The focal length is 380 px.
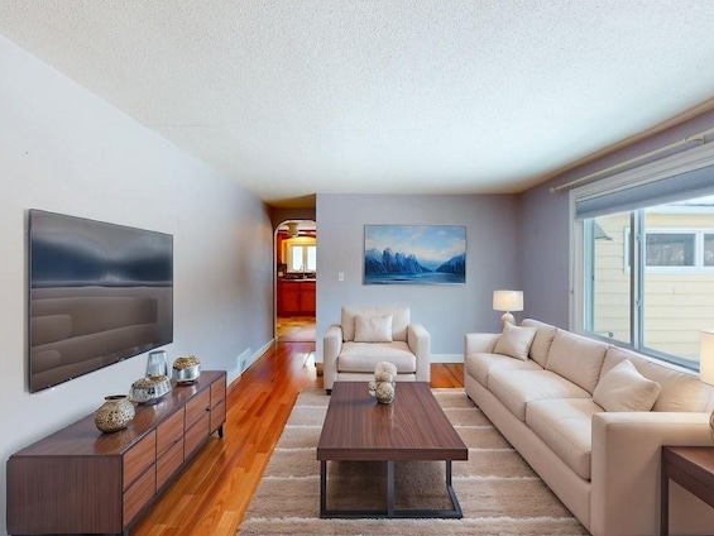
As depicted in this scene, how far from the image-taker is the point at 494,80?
2048 millimetres

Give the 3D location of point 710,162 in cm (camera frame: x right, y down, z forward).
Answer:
(226, -67, 233)

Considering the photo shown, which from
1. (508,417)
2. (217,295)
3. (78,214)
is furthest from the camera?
(217,295)

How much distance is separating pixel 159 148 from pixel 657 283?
13.6ft

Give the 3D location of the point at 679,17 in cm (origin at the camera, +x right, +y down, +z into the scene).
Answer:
(133, -104, 151)

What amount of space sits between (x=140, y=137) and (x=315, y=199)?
10.1ft

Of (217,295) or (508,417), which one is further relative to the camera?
(217,295)

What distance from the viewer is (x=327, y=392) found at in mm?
4000

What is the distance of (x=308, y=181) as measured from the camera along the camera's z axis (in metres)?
4.52

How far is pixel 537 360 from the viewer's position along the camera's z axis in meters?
3.39

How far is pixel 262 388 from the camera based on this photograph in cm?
419

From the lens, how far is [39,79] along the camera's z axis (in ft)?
6.33

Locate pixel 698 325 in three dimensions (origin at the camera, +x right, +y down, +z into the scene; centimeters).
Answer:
(264, 44, 283)

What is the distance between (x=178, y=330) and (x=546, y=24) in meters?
3.19

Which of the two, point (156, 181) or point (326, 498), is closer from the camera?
point (326, 498)

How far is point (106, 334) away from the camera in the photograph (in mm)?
2277

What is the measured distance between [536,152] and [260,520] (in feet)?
11.2

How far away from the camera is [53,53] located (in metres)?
1.88

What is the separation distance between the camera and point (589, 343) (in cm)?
284

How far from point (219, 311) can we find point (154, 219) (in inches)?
57.5

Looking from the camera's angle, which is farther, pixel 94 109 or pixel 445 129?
pixel 445 129

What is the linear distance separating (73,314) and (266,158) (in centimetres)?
209

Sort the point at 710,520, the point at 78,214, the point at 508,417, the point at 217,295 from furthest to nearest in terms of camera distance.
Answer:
the point at 217,295 > the point at 508,417 > the point at 78,214 > the point at 710,520
